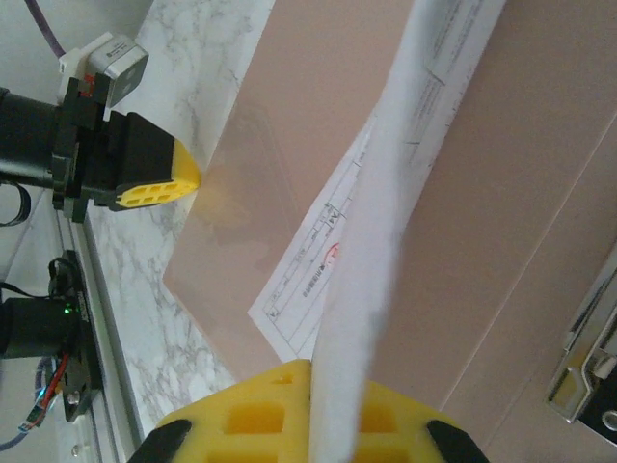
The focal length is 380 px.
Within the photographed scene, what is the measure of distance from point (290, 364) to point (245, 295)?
0.168 metres

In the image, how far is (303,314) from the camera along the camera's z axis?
0.215 metres

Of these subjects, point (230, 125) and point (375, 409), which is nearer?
point (375, 409)

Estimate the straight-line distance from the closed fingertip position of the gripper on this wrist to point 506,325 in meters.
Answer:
0.094

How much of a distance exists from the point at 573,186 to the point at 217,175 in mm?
231

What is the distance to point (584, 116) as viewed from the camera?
0.462ft

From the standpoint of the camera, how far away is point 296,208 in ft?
0.763

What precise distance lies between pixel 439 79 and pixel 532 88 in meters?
0.038

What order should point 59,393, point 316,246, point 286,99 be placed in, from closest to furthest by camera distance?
point 316,246, point 286,99, point 59,393

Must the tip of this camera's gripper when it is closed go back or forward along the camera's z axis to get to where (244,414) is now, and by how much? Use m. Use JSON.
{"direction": "back", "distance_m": 0.022}

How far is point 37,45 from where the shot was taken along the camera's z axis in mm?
493

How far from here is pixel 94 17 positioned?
1.650 ft

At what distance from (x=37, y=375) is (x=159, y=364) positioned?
276mm

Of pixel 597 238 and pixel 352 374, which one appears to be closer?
pixel 352 374

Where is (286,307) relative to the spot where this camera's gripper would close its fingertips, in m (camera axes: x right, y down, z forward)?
(-0.013, 0.007, 0.132)

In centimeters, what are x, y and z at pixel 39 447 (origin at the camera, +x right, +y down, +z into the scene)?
(-32.0, 25.2, 44.7)

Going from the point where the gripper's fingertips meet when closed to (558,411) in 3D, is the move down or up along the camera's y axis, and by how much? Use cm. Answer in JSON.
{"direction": "down", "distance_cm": 2.6}

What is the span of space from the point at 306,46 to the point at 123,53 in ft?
0.459

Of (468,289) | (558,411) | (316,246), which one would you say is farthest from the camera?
(316,246)

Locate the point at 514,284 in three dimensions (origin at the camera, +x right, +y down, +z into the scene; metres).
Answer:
(0.081, 0.019, 0.148)

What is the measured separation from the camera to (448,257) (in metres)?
0.166

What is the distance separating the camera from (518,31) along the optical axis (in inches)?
6.38

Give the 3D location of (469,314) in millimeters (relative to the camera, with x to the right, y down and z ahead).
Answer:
(67, 33, 156)

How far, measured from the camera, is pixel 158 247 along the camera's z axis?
1.106 ft

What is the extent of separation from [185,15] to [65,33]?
0.772ft

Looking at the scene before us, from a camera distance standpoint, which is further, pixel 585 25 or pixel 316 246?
pixel 316 246

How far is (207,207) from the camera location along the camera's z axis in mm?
296
